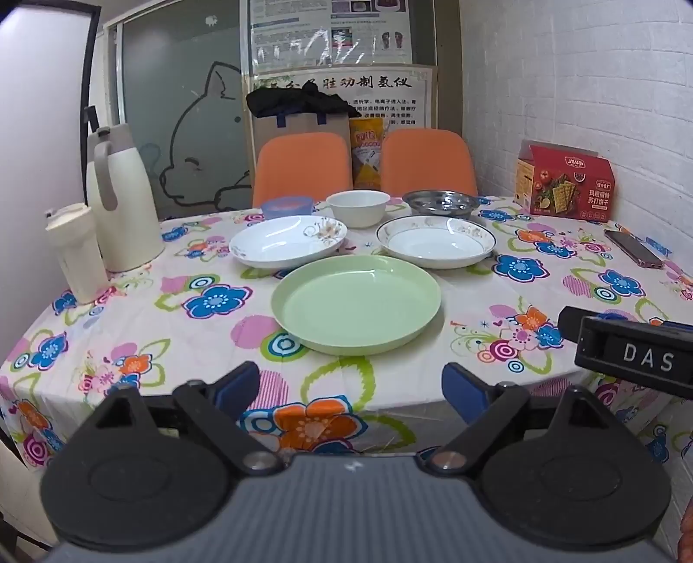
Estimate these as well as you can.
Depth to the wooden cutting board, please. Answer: I can't tell, because I don't see any wooden cutting board.
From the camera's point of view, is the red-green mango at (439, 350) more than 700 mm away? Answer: No red-green mango in view, so I can't say.
Locate a cream jug with one point. Answer: (119, 195)
Please report the distance between the lens and the surface at (146, 238). Answer: about 479 mm
how far away is the surface at (210, 177) from the phone at (633, 247) Answer: about 1805 mm
Point to a red cracker box. Answer: (565, 184)
How far off is the white bowl at (358, 208) from whoever took this picture? Answer: about 523 mm
